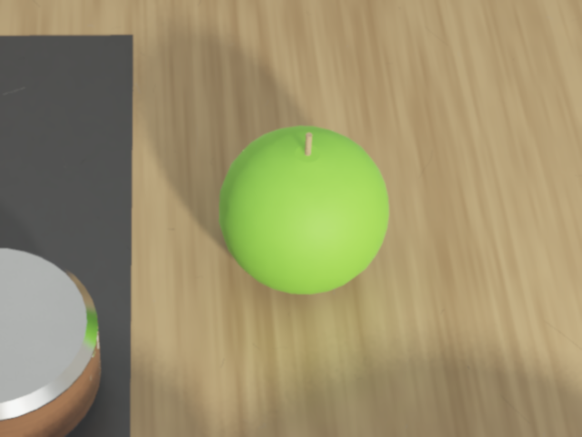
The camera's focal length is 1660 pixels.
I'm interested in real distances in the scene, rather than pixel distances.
| distance point (75, 401) to point (306, 142) | 13.3 centimetres |
| range point (33, 401) to point (361, 258) | 14.3 centimetres |
| point (270, 180) distance from viewpoint | 64.7 centimetres |
| point (33, 334) depth from viewpoint | 62.0 centimetres |
| lens-to-point (75, 401) distance | 62.0 centimetres |
| estimated 3D distance, point (33, 334) to point (270, 180) | 10.9 centimetres |
| camera-to-point (361, 258) distance | 65.8 centimetres |
| point (33, 401) distance to camera | 60.1 centimetres |
